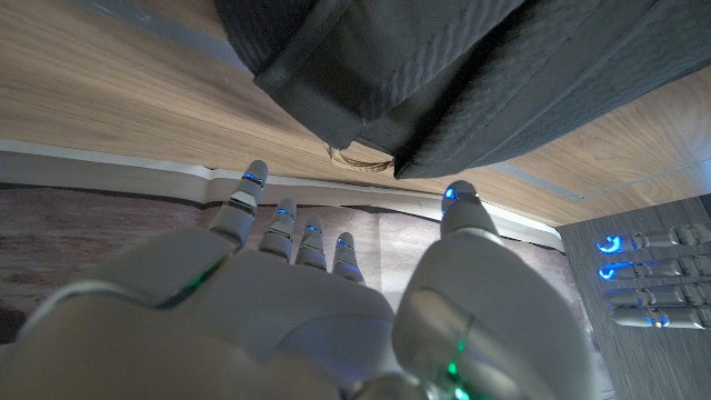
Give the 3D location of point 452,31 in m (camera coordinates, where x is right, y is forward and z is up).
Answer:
(0.045, 0.110, 0.072)

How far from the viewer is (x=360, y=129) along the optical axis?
0.515 ft

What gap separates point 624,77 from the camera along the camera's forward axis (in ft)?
0.485

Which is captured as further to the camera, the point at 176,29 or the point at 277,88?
the point at 176,29

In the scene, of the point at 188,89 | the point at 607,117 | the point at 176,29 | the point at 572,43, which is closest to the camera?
the point at 572,43

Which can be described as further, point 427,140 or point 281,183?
point 281,183

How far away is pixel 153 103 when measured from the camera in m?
0.236

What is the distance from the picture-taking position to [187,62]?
0.197m

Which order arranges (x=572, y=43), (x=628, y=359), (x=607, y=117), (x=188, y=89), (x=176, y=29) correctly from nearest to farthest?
(x=572, y=43)
(x=176, y=29)
(x=188, y=89)
(x=607, y=117)
(x=628, y=359)

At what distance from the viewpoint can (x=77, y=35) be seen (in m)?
0.176

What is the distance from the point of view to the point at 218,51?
189mm

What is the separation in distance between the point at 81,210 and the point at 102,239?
0.041 metres

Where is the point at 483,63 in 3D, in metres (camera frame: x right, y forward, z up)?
(0.075, 0.139, 0.074)

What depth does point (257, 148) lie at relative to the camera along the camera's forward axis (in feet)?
1.010

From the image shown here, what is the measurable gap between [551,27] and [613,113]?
0.240 meters

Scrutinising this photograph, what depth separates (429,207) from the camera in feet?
1.401

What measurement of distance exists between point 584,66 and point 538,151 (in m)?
0.231

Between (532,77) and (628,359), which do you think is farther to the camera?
(628,359)

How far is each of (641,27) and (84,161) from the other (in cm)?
48.8

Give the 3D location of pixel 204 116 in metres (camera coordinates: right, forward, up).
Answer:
(-0.149, 0.252, 0.085)

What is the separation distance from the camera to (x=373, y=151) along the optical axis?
0.220 metres

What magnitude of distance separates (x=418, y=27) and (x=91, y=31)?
0.226m

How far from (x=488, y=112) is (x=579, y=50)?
0.159ft
